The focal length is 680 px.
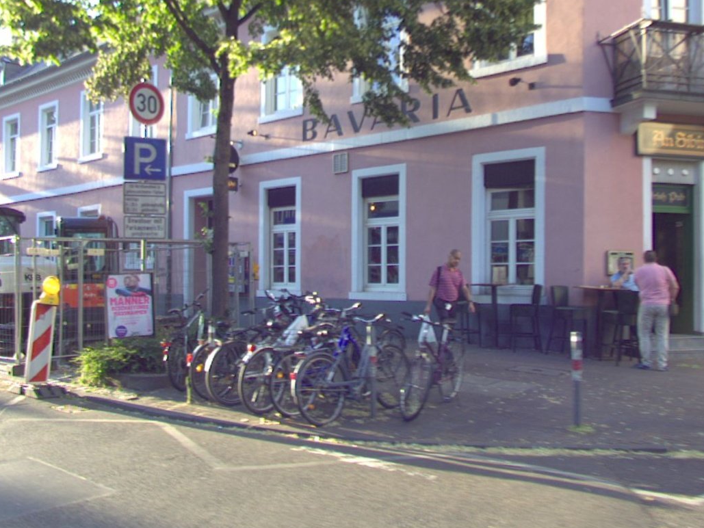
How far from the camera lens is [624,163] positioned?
12.1 m

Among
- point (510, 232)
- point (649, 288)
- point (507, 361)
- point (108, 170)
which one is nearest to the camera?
point (649, 288)

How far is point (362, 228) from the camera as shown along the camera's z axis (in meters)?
15.1

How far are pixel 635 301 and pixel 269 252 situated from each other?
9.09 metres

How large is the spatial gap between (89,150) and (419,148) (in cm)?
1363

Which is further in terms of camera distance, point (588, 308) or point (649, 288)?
point (588, 308)

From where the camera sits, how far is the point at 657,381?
31.5 ft

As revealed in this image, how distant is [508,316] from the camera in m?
12.7

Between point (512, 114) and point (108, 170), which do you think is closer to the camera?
point (512, 114)

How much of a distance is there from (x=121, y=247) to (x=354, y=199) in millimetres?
5575

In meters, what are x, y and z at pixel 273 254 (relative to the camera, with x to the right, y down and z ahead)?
(-1.98, -0.23, 17.05)

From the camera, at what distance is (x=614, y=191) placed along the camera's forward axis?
39.5 feet

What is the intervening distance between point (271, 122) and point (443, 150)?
5.07 metres

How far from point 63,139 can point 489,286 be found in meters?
17.0

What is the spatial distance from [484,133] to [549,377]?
523 cm

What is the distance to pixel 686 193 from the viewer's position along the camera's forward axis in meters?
12.8

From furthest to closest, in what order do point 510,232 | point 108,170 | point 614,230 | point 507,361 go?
point 108,170 → point 510,232 → point 614,230 → point 507,361

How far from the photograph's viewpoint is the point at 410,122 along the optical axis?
11.7m

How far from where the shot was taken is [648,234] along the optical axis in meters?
12.2

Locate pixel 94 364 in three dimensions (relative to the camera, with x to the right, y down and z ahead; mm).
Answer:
(-3453, 1316, 9026)

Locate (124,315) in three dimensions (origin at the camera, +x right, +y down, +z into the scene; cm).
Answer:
(-315, 69, 931)

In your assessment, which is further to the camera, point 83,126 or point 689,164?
point 83,126

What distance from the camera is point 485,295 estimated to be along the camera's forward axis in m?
13.2
